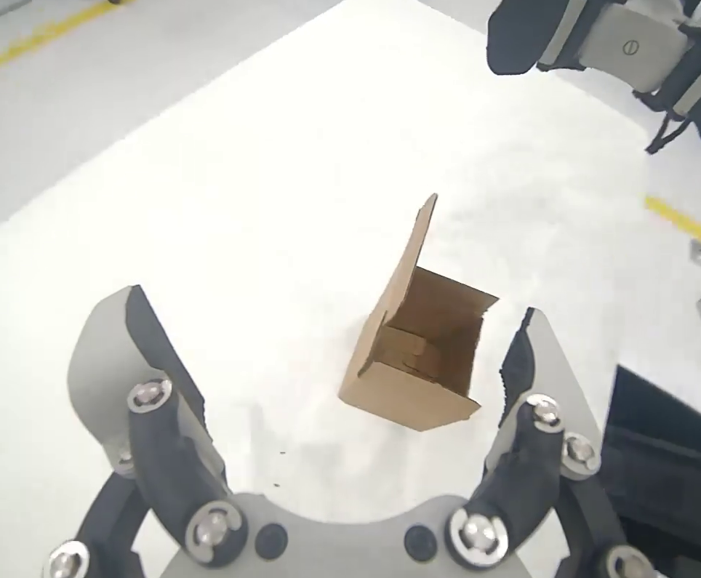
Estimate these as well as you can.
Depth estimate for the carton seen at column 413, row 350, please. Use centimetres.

31.9

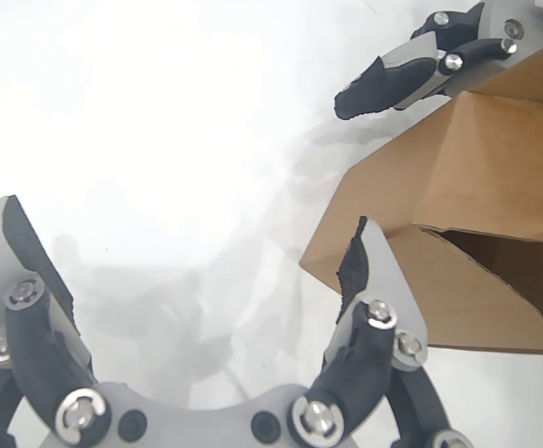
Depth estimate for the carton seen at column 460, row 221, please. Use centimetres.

11.7

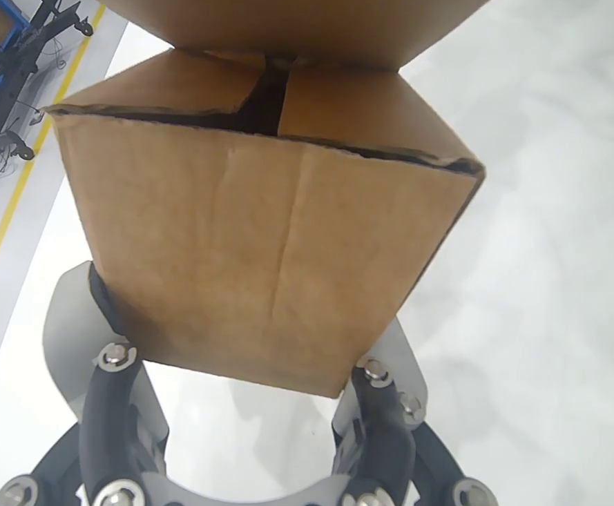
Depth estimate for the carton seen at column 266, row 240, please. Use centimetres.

7.2

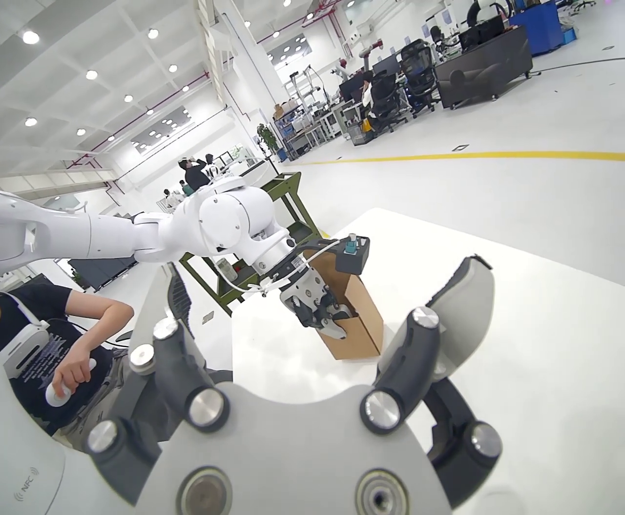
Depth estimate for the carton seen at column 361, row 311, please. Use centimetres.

34.8

